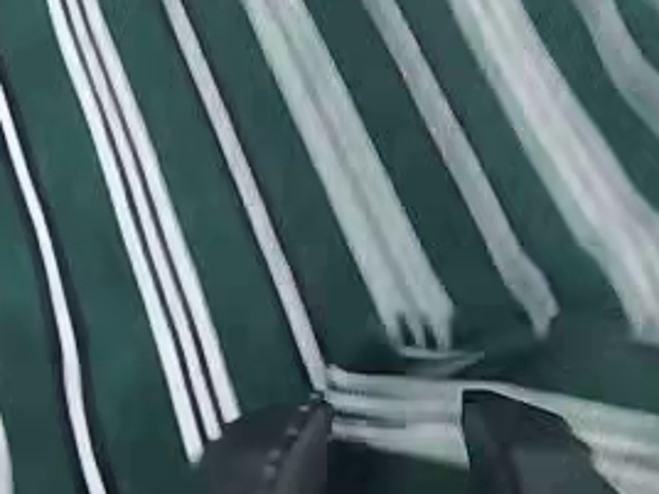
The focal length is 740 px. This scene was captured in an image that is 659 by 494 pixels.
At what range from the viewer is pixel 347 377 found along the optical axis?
109 millimetres

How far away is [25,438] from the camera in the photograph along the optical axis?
4.49 inches

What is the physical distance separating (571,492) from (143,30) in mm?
123

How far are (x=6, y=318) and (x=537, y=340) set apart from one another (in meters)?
0.084

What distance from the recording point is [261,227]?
12.7cm

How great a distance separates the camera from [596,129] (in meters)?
0.125

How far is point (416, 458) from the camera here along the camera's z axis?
0.320 feet

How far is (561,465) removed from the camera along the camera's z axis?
73 millimetres

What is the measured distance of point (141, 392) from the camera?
11.5 cm

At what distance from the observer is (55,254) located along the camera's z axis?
0.130m

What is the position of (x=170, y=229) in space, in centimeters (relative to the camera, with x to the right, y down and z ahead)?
(-2.6, -0.2, 12.9)

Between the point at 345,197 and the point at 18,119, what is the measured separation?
0.064 meters

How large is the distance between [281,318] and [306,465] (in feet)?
0.138

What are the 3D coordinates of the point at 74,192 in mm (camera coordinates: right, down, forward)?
(-44, -9, 136)

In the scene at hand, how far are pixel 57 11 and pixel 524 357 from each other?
0.378 feet

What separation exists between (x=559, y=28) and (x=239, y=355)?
0.259ft

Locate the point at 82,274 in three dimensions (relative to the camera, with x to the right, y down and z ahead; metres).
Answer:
(-0.040, 0.005, 0.127)

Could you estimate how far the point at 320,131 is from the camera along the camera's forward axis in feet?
0.449
